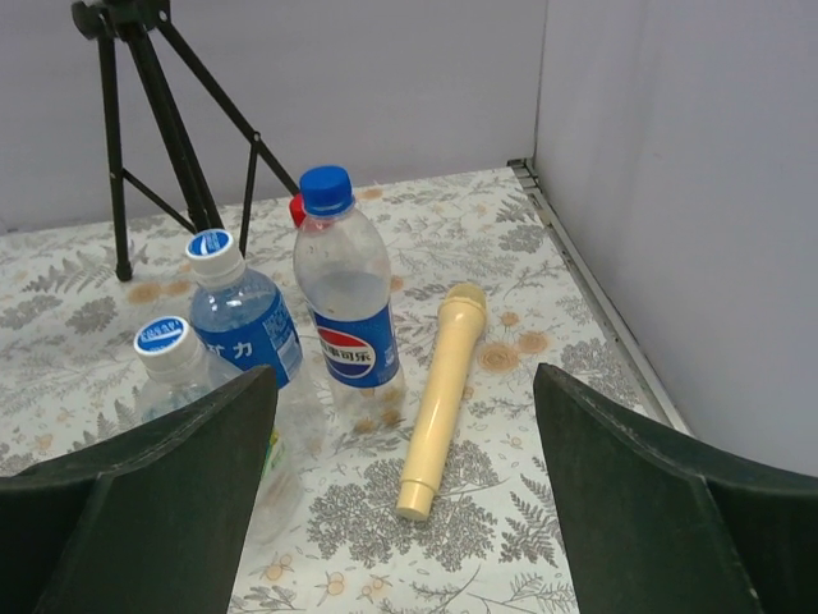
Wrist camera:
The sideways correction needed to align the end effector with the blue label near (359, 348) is 0.04 metres left.
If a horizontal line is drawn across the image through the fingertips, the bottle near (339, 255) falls above it.
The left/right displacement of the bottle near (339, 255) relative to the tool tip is 0.04 metres left.
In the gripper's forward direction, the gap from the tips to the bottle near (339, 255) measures 0.15 metres.
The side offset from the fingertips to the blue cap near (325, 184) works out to 0.05 metres left.
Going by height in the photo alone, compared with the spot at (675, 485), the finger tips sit higher.
